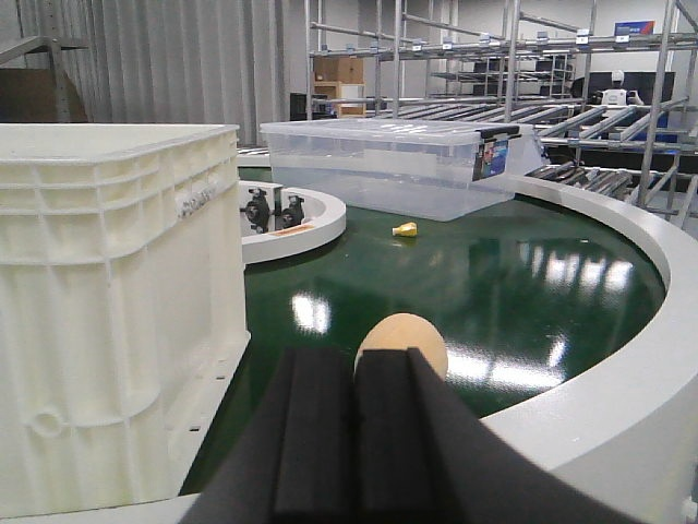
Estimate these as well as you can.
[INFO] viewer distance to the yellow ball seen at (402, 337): 43.7 cm
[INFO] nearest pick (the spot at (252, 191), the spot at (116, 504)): The spot at (116, 504)
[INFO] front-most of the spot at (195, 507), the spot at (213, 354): The spot at (195, 507)
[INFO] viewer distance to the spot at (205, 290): 46.6 cm
